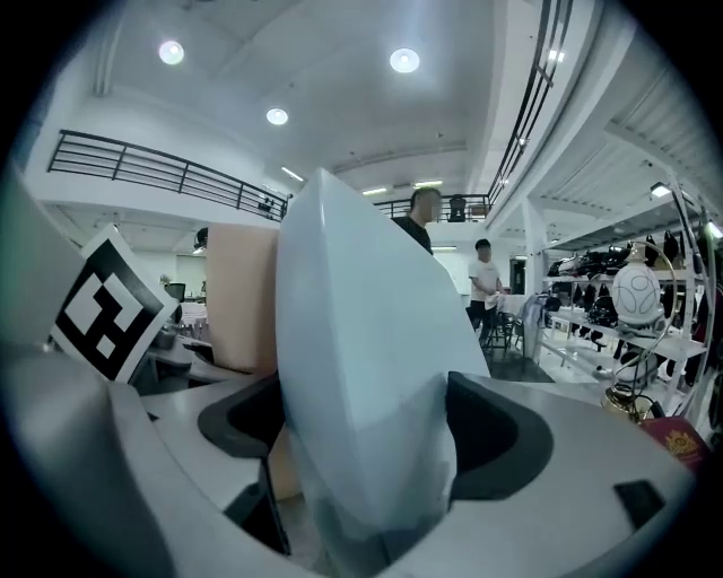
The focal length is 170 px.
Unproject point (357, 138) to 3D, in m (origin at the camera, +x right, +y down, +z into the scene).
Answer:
(-0.261, -5.229, 4.678)

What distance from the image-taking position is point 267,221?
4.26 m

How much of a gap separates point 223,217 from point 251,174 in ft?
5.98

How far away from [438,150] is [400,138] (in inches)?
58.14

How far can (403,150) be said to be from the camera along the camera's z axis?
17.157 ft

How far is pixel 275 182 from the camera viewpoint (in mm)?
6369

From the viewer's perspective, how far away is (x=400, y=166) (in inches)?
237.02

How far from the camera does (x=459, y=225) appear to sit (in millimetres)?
4326

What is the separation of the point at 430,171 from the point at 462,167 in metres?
1.32

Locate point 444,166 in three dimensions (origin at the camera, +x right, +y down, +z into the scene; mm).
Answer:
(3225, -5066, 5658)

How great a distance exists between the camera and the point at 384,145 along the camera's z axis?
16.419 feet

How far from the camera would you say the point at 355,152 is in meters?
5.44

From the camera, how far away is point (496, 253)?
4617 millimetres

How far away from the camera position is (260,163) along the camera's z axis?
406.5 cm

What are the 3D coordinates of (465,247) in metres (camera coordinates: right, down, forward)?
(3.257, -1.395, 4.958)

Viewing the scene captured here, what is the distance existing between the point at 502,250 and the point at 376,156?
5.68 metres
